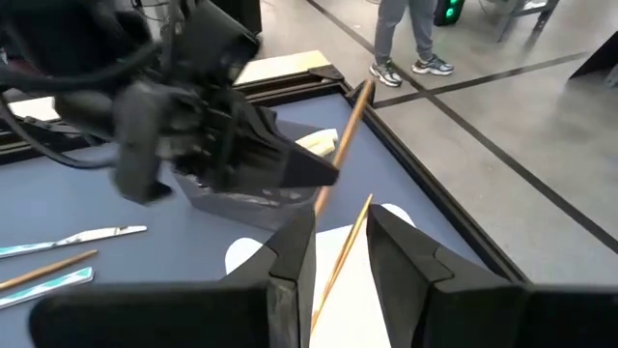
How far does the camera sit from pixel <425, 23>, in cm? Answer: ~211.4 cm
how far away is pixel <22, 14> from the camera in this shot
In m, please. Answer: ~0.162 m
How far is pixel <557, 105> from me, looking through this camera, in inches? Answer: ~81.8 in
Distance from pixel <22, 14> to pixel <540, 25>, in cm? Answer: ~388.6 cm
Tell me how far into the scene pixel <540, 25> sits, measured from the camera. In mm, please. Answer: ~2964 mm
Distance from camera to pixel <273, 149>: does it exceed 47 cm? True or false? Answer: false
